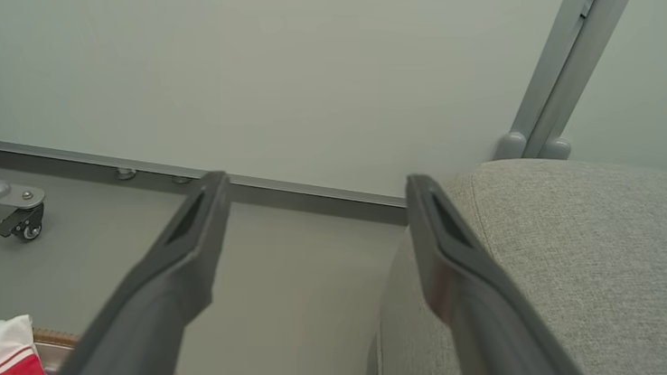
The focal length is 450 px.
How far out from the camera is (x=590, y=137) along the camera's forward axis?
71.4 cm

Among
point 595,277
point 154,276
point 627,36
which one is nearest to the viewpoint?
point 154,276

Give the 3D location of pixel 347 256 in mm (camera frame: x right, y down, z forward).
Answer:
(23, 117, 776)

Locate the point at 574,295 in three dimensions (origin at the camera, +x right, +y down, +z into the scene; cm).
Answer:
(15.3, 6.8, 29.8)

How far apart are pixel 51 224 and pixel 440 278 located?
32.34 inches

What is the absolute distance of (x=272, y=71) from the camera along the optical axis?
26.10 inches

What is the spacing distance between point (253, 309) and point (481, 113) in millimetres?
457

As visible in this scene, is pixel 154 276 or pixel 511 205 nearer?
pixel 154 276

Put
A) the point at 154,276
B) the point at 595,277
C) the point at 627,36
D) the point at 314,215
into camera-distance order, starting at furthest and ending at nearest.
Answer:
the point at 314,215
the point at 627,36
the point at 595,277
the point at 154,276

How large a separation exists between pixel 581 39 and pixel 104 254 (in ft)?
2.597

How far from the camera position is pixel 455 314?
0.272 ft

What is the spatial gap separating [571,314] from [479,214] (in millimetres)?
115

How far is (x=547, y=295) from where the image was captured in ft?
0.989

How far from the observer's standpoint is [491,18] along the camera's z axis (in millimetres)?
609

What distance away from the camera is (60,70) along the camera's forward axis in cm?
66.8

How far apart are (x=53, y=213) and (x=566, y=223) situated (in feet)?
2.555

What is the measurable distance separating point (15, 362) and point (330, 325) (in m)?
0.396

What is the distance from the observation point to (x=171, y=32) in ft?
2.061

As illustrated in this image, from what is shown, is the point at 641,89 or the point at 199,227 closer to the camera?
the point at 199,227

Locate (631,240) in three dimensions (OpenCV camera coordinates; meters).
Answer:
(0.213, 0.038, 0.332)

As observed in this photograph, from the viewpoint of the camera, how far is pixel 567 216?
357 mm

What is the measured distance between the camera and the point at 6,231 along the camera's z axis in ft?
2.104

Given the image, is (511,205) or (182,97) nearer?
(511,205)
